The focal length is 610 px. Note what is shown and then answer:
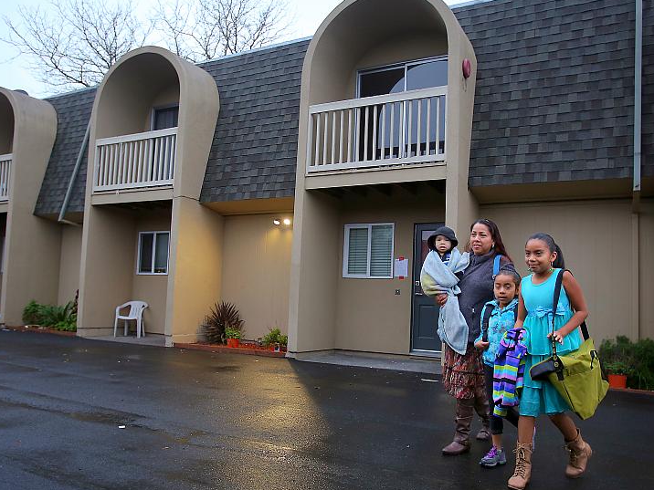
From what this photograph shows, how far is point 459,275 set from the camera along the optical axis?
4498mm

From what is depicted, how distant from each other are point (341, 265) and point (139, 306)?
5.04 m

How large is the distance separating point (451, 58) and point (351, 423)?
5829 millimetres

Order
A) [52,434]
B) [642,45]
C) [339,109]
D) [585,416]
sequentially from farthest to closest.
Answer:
[339,109] → [642,45] → [52,434] → [585,416]

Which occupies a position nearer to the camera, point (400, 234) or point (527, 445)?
point (527, 445)

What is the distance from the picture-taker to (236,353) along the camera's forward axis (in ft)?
35.2

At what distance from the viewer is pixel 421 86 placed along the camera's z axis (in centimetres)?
1064

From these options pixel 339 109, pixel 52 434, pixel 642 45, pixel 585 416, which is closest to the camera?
pixel 585 416

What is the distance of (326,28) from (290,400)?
21.2ft

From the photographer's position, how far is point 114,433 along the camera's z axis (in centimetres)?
501

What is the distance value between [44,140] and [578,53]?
12244 mm

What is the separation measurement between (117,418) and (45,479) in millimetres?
1734

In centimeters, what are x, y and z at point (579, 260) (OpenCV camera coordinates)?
(379, 23, 904)

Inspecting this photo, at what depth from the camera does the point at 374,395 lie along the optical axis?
6928 mm

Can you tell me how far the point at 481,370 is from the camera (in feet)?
14.3

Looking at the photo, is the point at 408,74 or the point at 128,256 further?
the point at 128,256

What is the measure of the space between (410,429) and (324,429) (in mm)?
752

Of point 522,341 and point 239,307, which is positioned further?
point 239,307

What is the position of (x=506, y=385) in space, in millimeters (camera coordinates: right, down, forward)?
(1138, 892, 3832)

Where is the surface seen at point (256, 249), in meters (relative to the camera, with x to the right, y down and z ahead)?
(-1.41, 0.09, 12.23)

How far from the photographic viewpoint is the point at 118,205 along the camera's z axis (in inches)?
520

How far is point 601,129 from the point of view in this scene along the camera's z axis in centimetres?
835

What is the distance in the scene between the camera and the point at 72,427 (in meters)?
5.19
